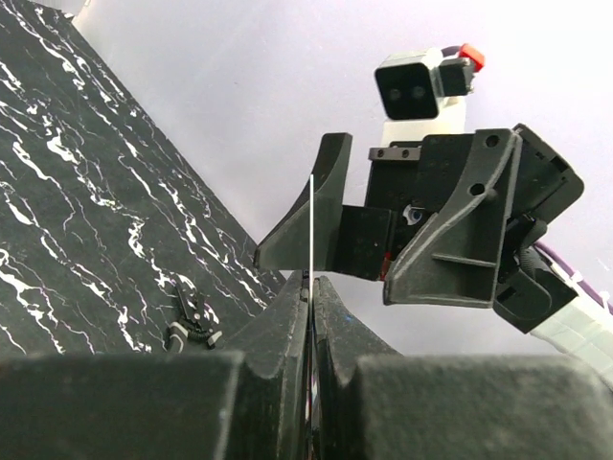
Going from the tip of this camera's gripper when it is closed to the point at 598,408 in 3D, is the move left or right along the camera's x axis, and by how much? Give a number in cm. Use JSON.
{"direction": "right", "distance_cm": 2.1}

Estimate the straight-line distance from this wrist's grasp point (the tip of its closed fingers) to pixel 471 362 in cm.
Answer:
11.7

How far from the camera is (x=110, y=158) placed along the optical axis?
1.866ft

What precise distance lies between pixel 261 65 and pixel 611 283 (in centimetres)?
66.1

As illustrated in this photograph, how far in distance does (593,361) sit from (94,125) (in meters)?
0.666

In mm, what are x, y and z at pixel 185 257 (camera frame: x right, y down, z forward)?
(-162, 37, 561)

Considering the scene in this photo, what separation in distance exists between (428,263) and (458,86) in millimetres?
135

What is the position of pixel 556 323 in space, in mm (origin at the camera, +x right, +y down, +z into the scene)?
(218, 81, 352)

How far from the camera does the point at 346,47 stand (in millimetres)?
645

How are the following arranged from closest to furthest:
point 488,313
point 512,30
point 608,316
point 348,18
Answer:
1. point 608,316
2. point 512,30
3. point 348,18
4. point 488,313

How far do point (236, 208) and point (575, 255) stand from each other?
22.28 inches

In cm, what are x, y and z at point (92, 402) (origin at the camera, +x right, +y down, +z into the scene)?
(-1.6, 1.3, 3.2)

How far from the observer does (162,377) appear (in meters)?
0.033

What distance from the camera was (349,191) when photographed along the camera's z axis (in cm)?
69.7

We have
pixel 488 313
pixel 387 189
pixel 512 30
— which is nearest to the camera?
pixel 387 189

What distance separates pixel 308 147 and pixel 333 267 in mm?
436

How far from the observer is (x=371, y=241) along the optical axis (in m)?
0.282

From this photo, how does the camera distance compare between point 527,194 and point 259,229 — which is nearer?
point 527,194

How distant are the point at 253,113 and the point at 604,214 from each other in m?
0.578

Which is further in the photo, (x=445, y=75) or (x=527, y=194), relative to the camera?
(x=527, y=194)

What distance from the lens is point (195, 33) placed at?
704mm

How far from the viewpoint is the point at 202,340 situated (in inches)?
19.11

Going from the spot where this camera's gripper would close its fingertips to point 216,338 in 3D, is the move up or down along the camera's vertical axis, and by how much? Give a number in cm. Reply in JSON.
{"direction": "down", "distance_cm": 11.0}

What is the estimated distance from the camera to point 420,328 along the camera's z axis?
2.424 ft

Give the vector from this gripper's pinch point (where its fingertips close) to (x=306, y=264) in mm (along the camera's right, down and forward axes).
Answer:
(-2, 3, 117)

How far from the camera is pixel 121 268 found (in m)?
0.462

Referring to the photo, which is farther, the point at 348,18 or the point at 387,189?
the point at 348,18
